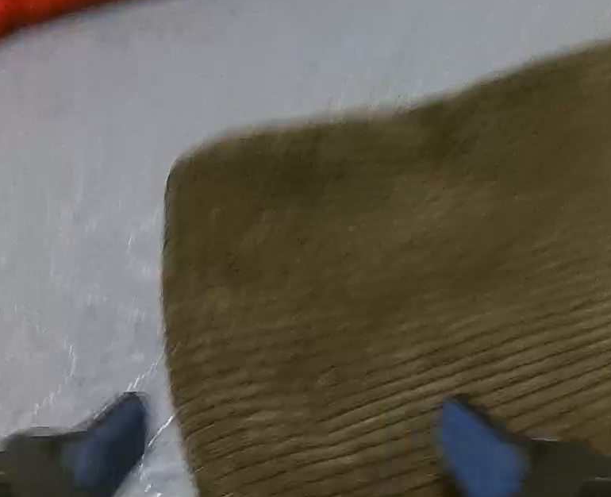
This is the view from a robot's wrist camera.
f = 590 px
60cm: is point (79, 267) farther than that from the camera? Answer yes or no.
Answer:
No.
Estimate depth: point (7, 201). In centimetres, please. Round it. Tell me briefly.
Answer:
Point (7, 201) has a depth from the camera of 44cm.
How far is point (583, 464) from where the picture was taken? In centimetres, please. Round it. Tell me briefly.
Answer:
Relative to the camera, point (583, 464) sits at a depth of 9cm.
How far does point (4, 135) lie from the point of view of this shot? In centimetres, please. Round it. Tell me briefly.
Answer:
In camera coordinates, point (4, 135) has a depth of 52cm.
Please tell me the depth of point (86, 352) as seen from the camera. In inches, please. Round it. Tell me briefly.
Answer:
The distance between the lens and point (86, 352) is 12in.
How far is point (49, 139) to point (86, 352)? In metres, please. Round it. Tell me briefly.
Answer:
Point (49, 139) and point (86, 352) are 0.26m apart.
